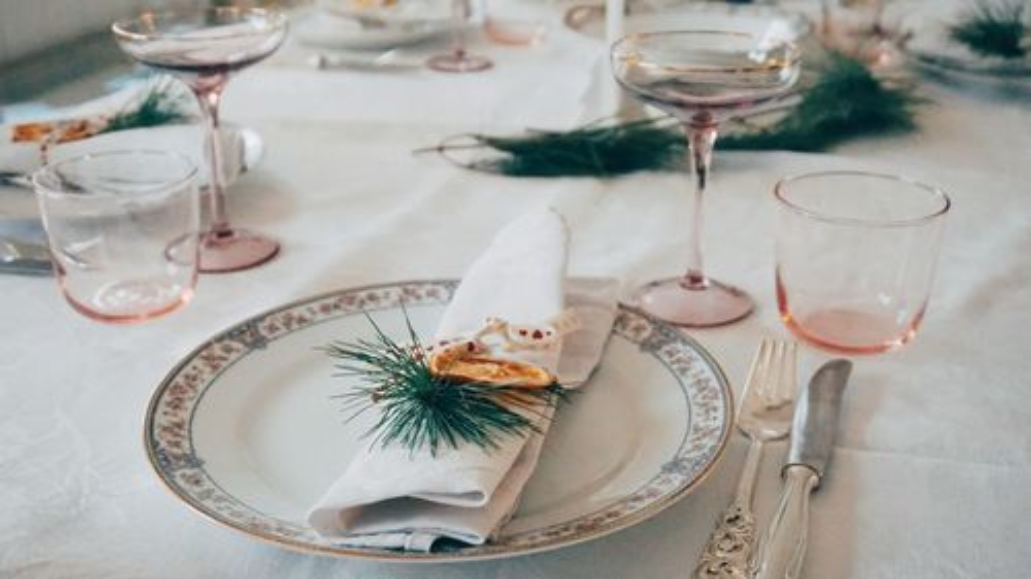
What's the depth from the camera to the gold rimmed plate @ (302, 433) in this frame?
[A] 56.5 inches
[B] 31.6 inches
B
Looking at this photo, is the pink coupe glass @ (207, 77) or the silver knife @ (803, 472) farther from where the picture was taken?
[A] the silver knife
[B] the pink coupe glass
B
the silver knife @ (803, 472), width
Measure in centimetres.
1.7 centimetres
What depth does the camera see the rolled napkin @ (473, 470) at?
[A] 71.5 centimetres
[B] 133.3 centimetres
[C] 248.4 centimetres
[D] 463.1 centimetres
A
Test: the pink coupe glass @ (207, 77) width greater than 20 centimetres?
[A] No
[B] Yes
A
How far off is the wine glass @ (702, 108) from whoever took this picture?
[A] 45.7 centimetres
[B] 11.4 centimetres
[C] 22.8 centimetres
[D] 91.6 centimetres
D
